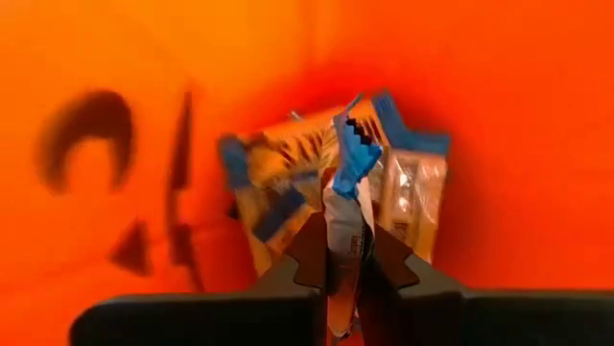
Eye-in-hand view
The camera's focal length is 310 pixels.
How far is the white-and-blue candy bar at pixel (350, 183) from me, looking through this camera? approx. 7.5 cm
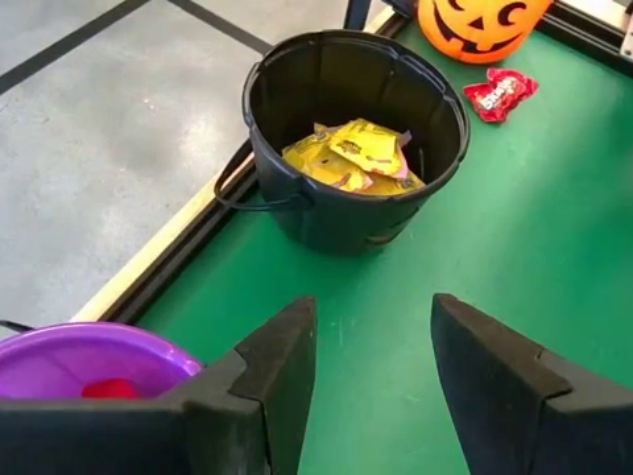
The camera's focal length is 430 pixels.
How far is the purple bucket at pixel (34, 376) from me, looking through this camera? approx. 24.2 cm
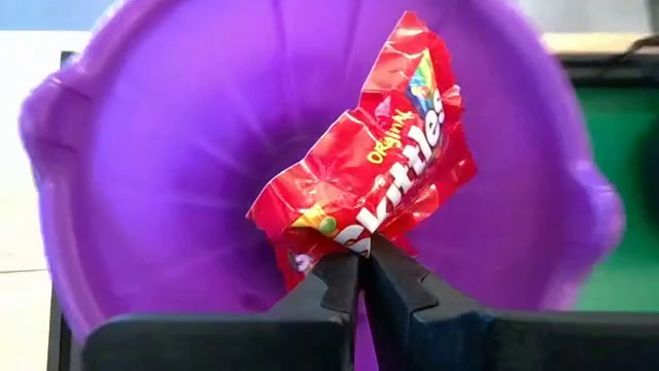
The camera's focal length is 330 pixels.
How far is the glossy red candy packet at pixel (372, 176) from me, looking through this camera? approx. 9.2 cm
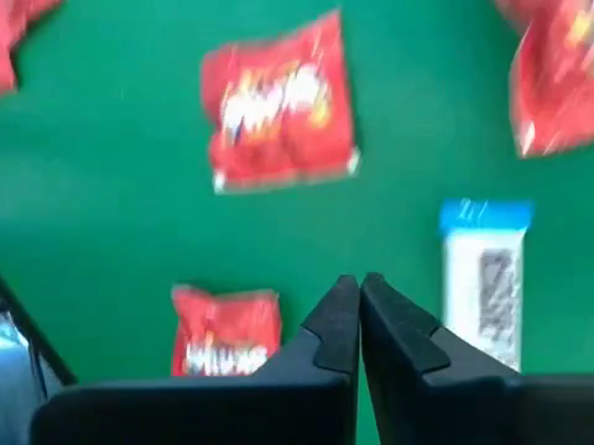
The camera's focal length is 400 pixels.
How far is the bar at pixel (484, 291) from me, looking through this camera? approx. 16.1 cm
